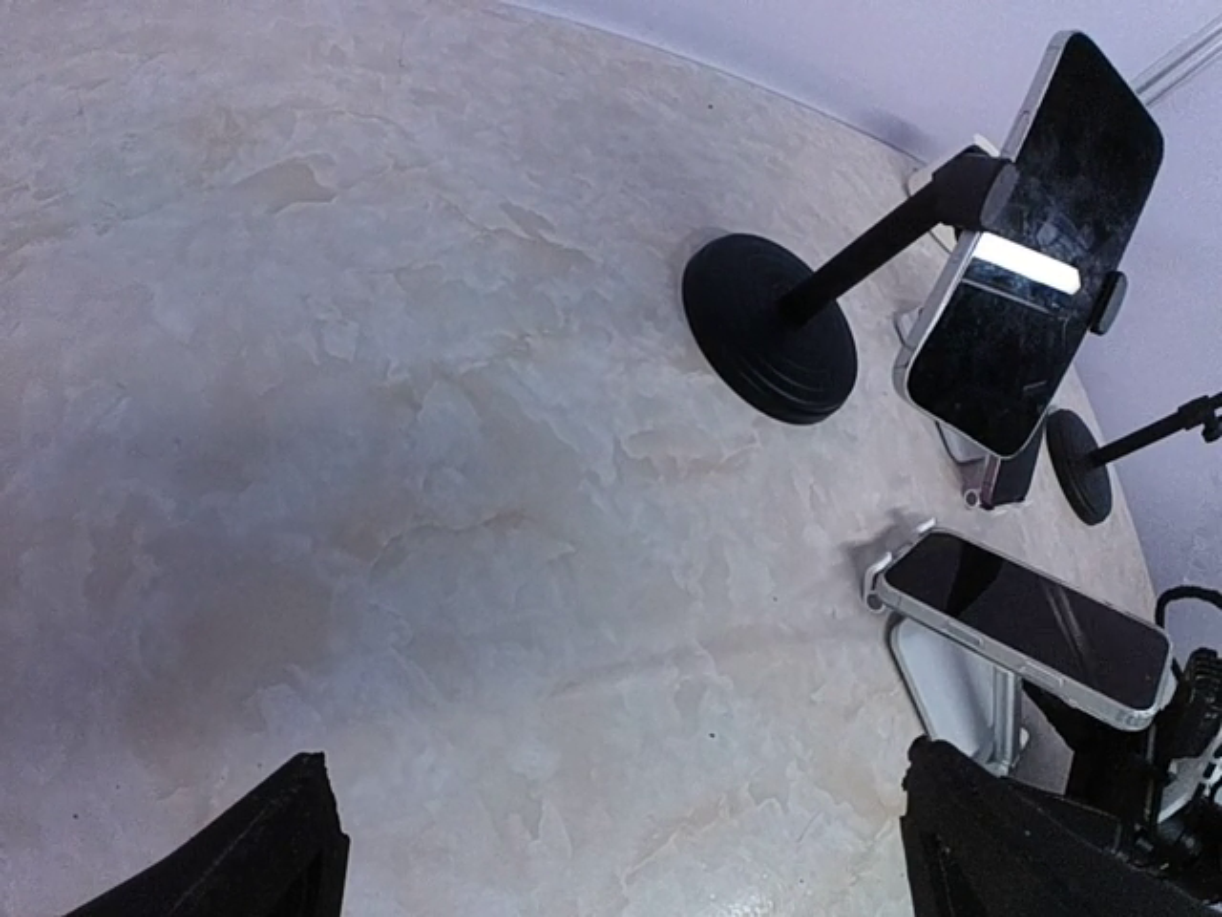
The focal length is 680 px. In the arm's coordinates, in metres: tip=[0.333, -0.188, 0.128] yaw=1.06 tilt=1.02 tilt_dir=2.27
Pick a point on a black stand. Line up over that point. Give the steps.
Black stand: pixel (766, 316)
Where the gripper would land: (430, 780)
Error right in the picture ≈ 0.147 m
Error up in the picture ≈ 0.218 m
Picture right, in the arm's axes = (cos(yaw), sin(yaw)) = (cos(1.06), sin(1.06)) = (0.489, 0.872)
Picture up, in the arm's axes = (-sin(yaw), cos(yaw)) = (-0.872, 0.489)
Move = error right × picture right + error up × picture up = 0.147 × (0.489, 0.872) + 0.218 × (-0.872, 0.489) = (-0.118, 0.235) m
Target = tip + move = (0.333, -0.188) + (-0.118, 0.235) = (0.215, 0.047) m
Length of the move = √((-0.118)² + 0.235²) = 0.263 m
Lined up before moving (within 0.02 m)? 0.263 ≥ 0.02, so no
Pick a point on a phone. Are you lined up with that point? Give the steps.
Phone: pixel (1003, 323)
Where the gripper would land: (430, 780)
Error right in the picture ≈ 0.132 m
Error up in the picture ≈ 0.126 m
Picture right, in the arm's axes = (cos(yaw), sin(yaw)) = (cos(1.06), sin(1.06)) = (0.489, 0.872)
Picture up, in the arm's axes = (-sin(yaw), cos(yaw)) = (-0.872, 0.489)
Move = error right × picture right + error up × picture up = 0.132 × (0.489, 0.872) + 0.126 × (-0.872, 0.489) = (-0.045, 0.177) m
Target = tip + move = (0.333, -0.188) + (-0.045, 0.177) = (0.288, -0.011) m
Length of the move = √((-0.045)² + 0.177²) = 0.183 m
Lined up (within 0.02 m)? 0.183 ≥ 0.02, so no
